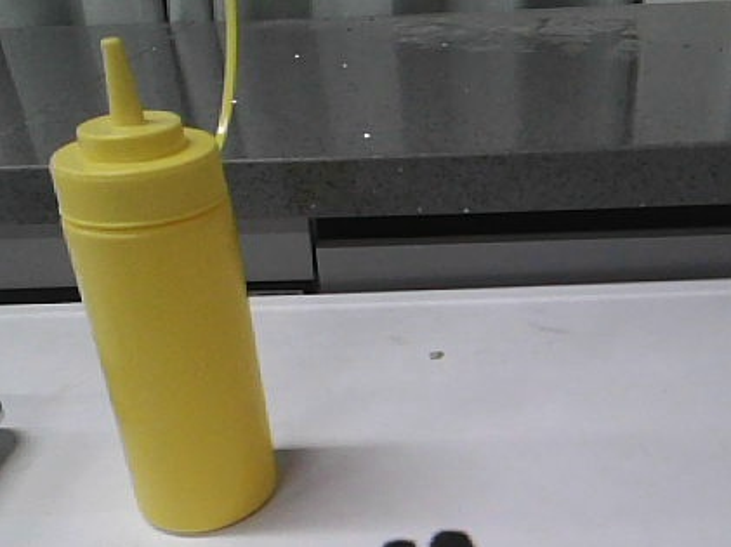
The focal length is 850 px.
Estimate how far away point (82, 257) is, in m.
0.31
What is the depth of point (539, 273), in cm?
59.5
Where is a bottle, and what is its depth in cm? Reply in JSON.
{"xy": [139, 179], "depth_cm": 29.8}
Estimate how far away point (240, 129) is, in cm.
60.8
